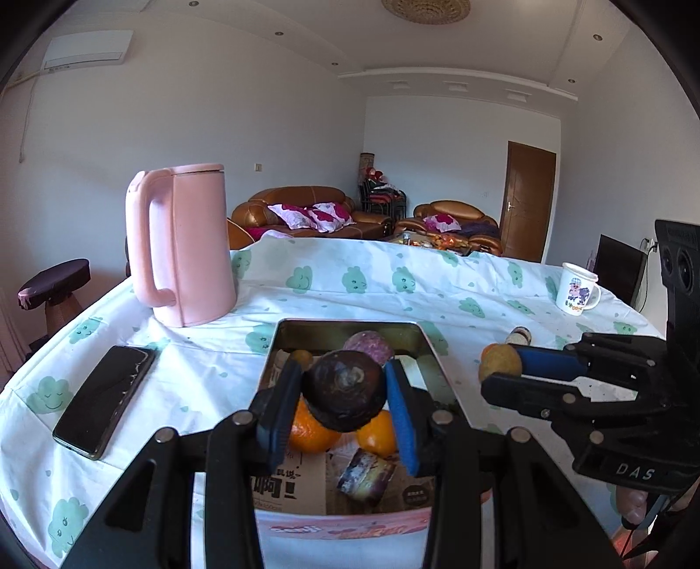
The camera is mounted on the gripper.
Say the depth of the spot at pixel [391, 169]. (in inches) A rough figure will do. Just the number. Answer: 169
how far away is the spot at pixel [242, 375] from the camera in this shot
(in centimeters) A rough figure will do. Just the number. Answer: 24
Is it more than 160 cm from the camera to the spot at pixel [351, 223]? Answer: yes
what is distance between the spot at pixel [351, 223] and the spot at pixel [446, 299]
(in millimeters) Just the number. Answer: 2957
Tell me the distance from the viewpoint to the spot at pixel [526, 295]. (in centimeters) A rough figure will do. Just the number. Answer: 50
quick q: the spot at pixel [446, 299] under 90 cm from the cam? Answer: yes
